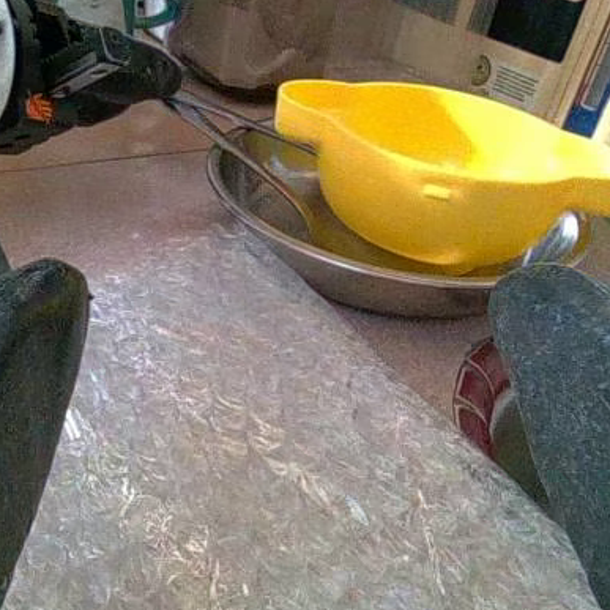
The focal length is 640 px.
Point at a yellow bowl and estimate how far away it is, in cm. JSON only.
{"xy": [445, 177], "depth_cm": 22.3}
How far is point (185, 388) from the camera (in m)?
0.177
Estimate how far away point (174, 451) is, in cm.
15.8
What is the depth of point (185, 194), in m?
0.305
